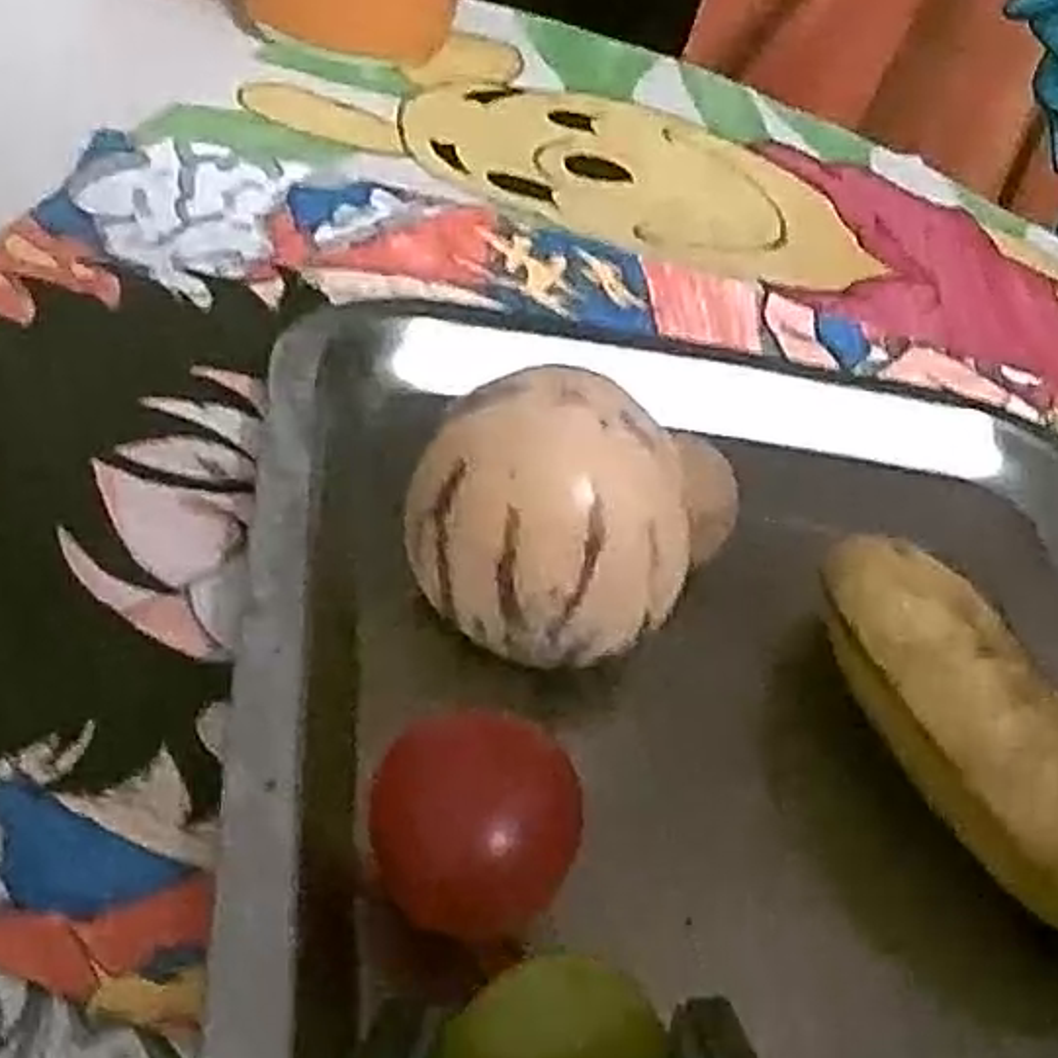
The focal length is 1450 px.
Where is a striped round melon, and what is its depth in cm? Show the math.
Location: (550, 546)
Edges: (433, 436), (674, 607)
Size in the image = √((674 - 433)² + (607 - 436)²) = 296 px
Actual size ≈ 5.0 cm
Depth = focal length · actual size / size in the image = 1450 · 5.0 / 296 = 24.5 cm
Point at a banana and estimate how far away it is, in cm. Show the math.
Location: (990, 732)
Edges: (920, 794), (1054, 687)
Size in the image = √((1054 - 920)² + (794 - 687)²) = 171 px
Actual size ≈ 2.9 cm
Depth = focal length · actual size / size in the image = 1450 · 2.9 / 171 = 24.6 cm
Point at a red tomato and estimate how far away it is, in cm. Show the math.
Location: (476, 824)
Edges: (424, 934), (516, 716)
Size in the image = √((516 - 424)² + (934 - 716)²) = 237 px
Actual size ≈ 3.2 cm
Depth = focal length · actual size / size in the image = 1450 · 3.2 / 237 = 19.6 cm
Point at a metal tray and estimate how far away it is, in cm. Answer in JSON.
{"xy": [280, 585], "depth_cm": 23.3}
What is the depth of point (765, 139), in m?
0.526
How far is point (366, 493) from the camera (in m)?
0.276
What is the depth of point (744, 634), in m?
0.277
